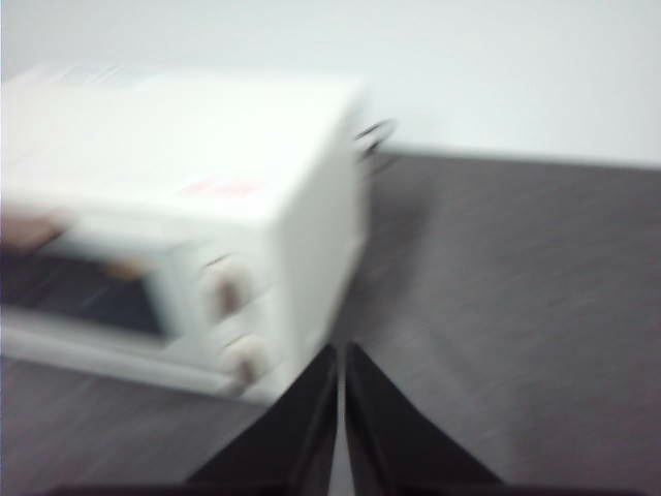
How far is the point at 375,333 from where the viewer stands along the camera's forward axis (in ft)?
1.526

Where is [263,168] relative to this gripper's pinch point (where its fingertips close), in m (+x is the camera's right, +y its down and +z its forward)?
(-0.051, -0.081, 0.186)

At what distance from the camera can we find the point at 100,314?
0.376 meters

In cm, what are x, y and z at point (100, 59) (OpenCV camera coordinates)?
(-40.5, -31.8, 79.5)

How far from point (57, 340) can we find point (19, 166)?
16.9 centimetres

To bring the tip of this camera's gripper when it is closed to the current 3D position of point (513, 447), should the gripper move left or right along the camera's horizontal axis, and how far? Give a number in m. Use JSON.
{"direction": "right", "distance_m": 0.136}

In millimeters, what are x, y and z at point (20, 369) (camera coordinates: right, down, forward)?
(-307, 118, 449)

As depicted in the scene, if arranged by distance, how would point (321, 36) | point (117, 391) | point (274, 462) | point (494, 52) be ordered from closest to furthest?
1. point (274, 462)
2. point (117, 391)
3. point (494, 52)
4. point (321, 36)

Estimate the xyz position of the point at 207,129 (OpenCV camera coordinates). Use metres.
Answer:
(-0.102, -0.091, 0.362)

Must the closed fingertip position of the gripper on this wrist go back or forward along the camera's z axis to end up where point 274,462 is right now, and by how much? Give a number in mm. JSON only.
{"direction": "back", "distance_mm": 52}

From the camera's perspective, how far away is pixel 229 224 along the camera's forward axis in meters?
0.269

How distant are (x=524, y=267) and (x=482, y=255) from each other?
0.047 meters

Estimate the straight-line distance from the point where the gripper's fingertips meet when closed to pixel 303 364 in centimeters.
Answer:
25.7

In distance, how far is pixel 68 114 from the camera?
15.68 inches

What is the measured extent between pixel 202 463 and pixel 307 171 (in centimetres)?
24.4

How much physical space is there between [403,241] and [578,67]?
0.334m

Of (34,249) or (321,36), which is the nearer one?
(34,249)

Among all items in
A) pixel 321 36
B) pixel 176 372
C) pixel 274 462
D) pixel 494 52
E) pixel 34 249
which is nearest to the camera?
pixel 274 462

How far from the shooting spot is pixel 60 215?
11.76 inches

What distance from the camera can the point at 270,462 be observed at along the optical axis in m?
0.071

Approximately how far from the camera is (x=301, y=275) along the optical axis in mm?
331

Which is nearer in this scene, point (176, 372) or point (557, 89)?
point (176, 372)

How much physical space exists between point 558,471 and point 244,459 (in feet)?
1.166

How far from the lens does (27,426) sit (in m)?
0.399

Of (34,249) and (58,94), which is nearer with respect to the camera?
(34,249)

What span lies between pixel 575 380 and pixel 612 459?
7.2 cm

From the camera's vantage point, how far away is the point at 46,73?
0.491 meters
